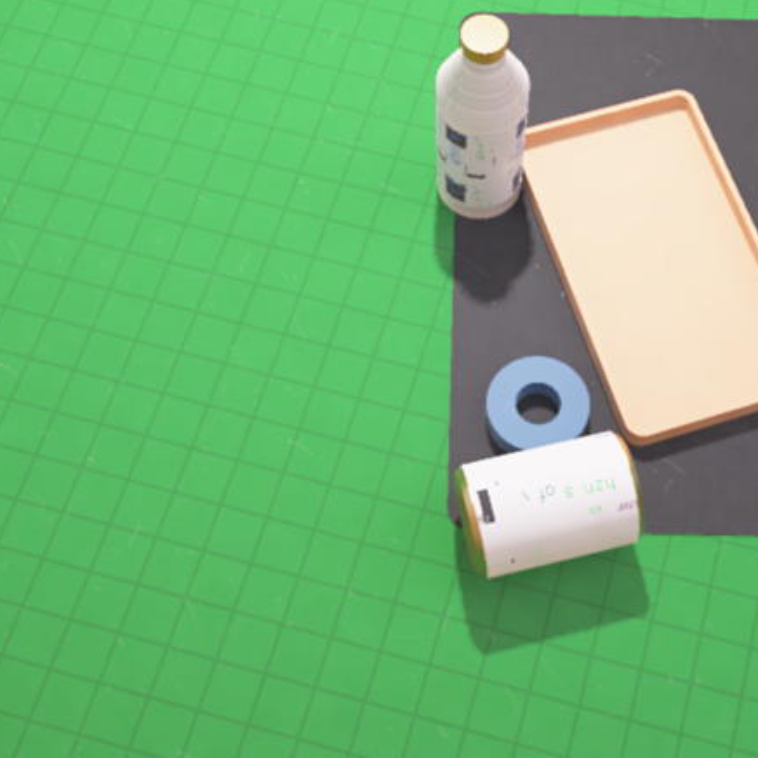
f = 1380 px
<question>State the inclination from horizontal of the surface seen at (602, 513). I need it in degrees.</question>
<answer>39</answer>
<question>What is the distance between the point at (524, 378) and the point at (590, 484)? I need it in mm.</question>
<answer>118</answer>
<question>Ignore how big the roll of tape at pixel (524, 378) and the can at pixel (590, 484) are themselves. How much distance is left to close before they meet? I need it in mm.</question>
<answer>9</answer>
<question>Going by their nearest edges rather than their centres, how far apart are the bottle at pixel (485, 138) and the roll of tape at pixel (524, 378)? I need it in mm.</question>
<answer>127</answer>
